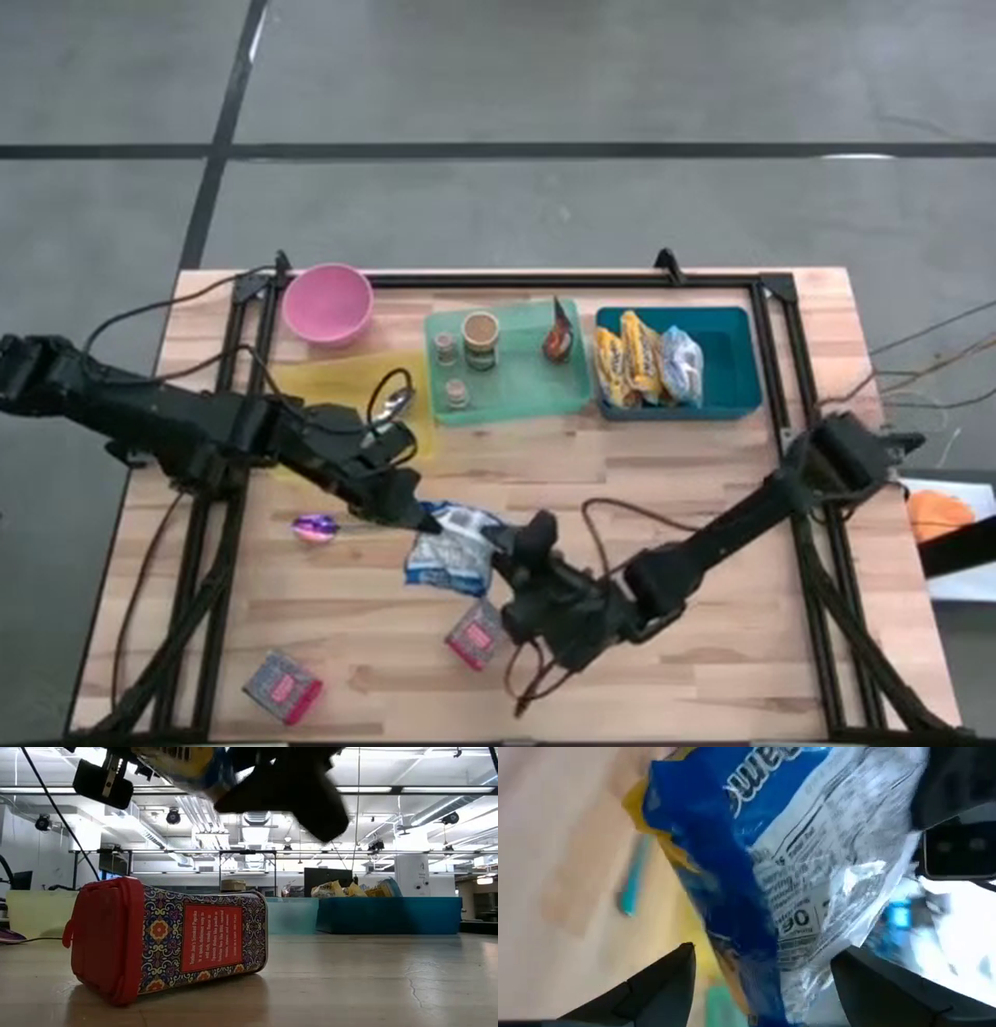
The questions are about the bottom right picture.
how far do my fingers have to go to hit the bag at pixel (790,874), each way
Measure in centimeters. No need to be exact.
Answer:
0 right / 4 up / 2 back
